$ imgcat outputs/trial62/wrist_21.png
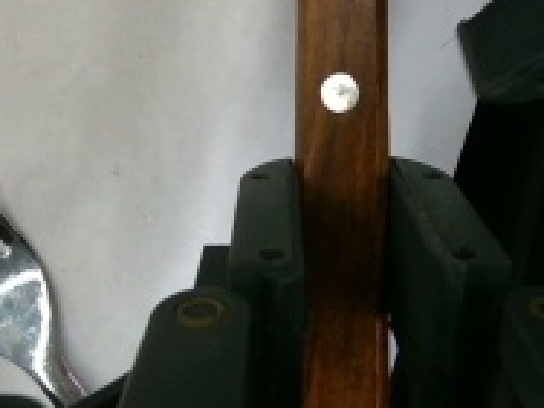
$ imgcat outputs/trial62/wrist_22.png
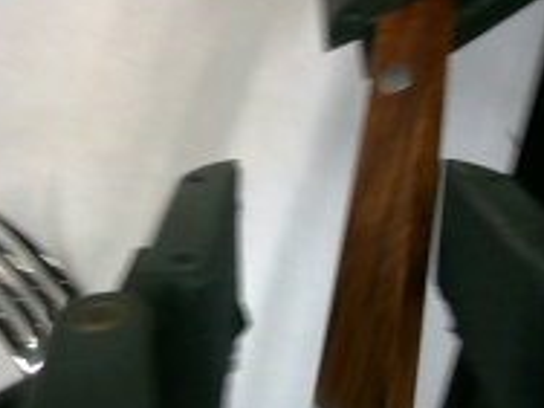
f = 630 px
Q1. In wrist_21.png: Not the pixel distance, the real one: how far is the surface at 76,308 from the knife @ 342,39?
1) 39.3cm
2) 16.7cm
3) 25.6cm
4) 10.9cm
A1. 4)

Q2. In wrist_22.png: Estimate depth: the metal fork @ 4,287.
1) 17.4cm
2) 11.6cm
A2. 1)

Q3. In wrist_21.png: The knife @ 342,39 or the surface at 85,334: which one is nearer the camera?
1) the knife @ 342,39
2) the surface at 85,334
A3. 1)

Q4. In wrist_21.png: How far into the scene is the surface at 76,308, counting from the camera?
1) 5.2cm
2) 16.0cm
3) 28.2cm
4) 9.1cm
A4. 2)

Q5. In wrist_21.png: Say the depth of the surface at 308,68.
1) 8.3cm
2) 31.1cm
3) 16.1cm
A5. 1)

